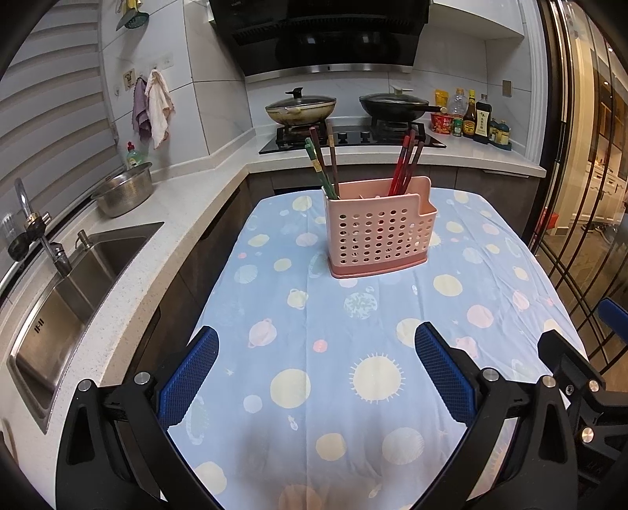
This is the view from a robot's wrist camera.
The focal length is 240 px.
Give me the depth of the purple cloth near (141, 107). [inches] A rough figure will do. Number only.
24
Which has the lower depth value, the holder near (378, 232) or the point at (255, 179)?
holder near (378, 232)
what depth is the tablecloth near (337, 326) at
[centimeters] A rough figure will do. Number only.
33
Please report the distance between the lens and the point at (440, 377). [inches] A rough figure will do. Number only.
3
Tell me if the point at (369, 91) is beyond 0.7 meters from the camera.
yes
